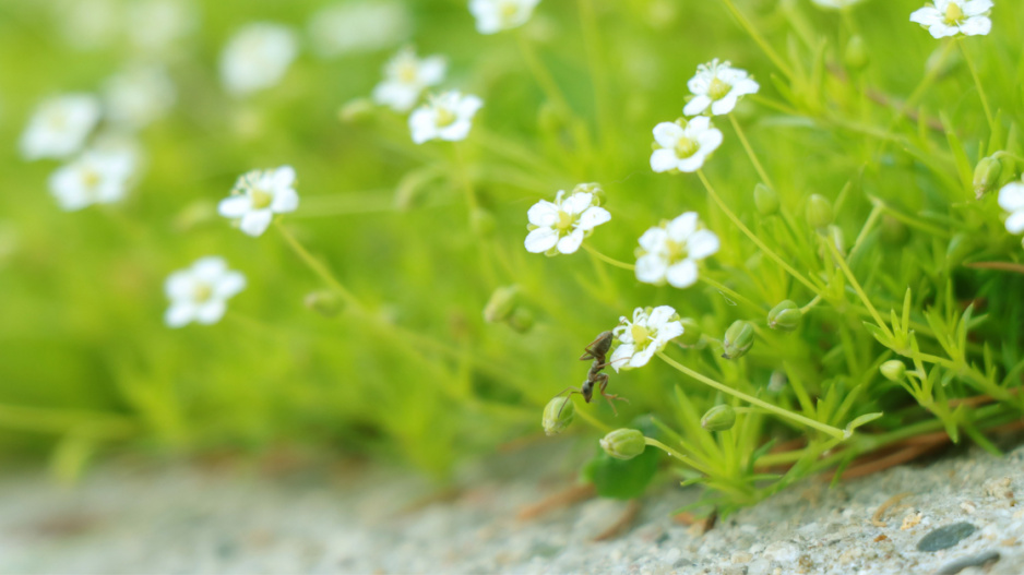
The distance from the white flower at (x=675, y=251) to the flower stem at (x=752, y=399) is 0.5in.
The distance separating the ant at (x=595, y=372) and the pebble at (x=945, y=537) is roughly 1.1in.
